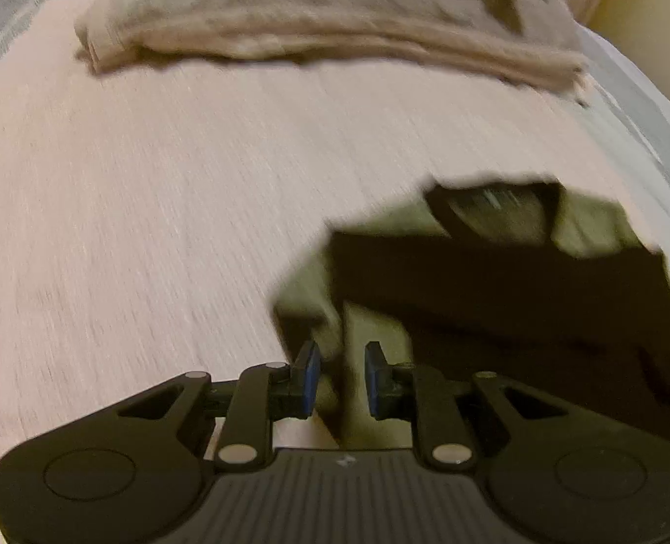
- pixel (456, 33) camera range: 388 mm
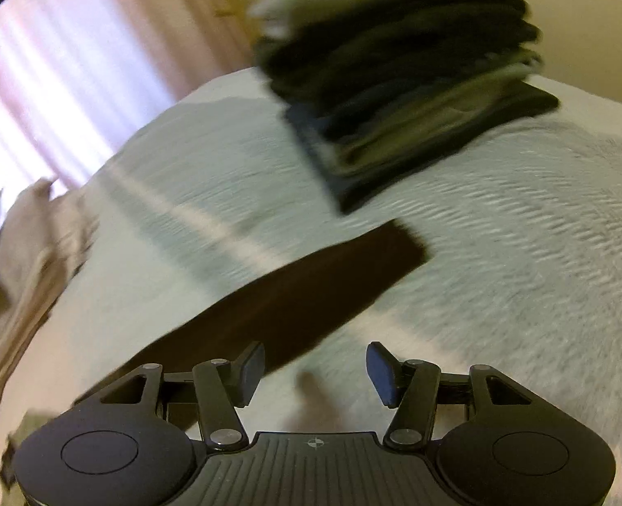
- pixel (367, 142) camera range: 252 mm
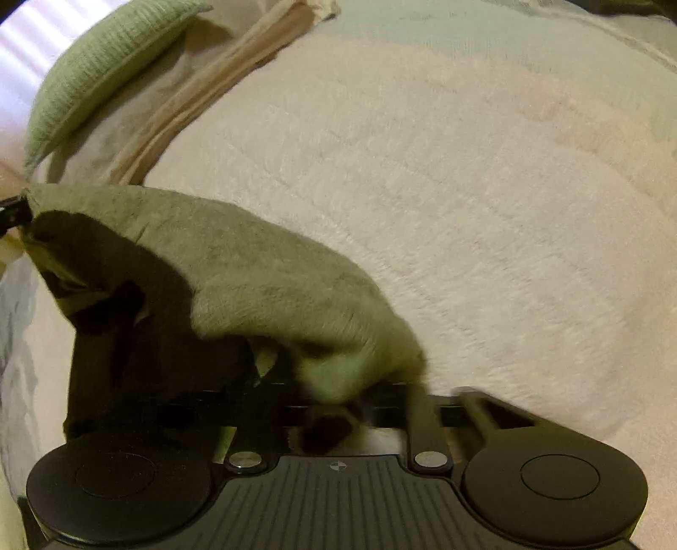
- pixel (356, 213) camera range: 242 mm
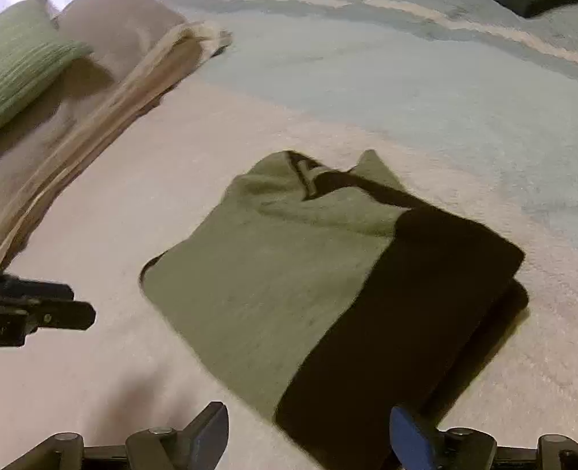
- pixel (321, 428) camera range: 230 mm
